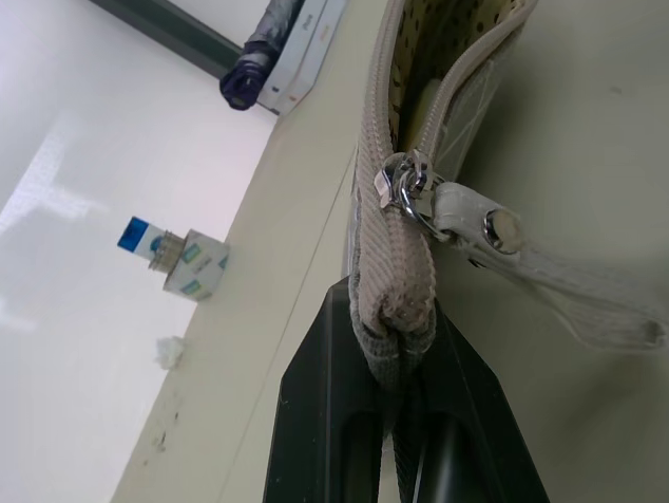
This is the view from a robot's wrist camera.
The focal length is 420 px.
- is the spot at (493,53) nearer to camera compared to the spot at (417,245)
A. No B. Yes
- A. No
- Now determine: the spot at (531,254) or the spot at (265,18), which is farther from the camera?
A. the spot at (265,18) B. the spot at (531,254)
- A. the spot at (265,18)
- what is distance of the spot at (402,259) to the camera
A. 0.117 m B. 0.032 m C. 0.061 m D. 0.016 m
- C. 0.061 m
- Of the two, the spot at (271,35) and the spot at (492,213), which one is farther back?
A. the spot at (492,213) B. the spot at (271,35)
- B. the spot at (271,35)
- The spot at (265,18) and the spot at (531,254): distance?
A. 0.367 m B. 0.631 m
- B. 0.631 m
